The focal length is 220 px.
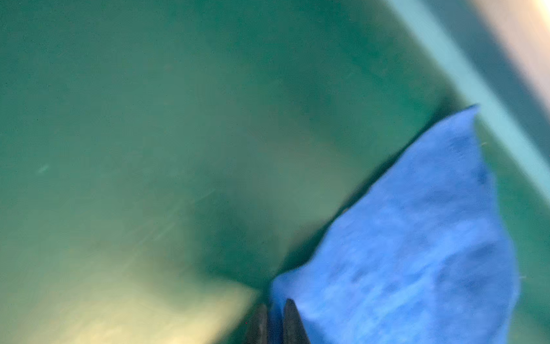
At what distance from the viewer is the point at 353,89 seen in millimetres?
118

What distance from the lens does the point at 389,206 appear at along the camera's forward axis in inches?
4.81

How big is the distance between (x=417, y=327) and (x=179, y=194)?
0.152 meters

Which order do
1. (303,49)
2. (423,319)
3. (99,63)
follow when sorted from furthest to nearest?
1. (423,319)
2. (303,49)
3. (99,63)

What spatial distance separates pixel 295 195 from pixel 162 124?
0.222 ft

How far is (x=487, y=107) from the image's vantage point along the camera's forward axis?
14.5cm

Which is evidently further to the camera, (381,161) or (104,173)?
(381,161)

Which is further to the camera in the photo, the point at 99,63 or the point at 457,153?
the point at 457,153

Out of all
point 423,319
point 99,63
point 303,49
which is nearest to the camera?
point 99,63

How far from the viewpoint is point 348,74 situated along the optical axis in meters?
0.117

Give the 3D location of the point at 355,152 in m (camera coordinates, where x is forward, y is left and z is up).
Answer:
(0.120, -0.044, 0.010)

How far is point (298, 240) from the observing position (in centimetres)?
11.2

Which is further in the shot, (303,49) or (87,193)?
(303,49)

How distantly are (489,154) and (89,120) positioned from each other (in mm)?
227

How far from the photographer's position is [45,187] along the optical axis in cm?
8.4

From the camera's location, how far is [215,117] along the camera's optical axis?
10.0cm

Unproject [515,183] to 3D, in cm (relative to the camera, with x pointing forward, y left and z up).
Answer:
(15.5, -17.1, -0.8)

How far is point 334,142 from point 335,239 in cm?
4.7

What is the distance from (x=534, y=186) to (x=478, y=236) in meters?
0.070

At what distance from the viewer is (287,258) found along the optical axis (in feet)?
0.365

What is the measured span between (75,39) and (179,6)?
0.041 meters

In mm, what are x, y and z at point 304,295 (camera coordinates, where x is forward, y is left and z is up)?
(104, -14, -55)

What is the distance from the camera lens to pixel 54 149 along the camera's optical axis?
84 millimetres
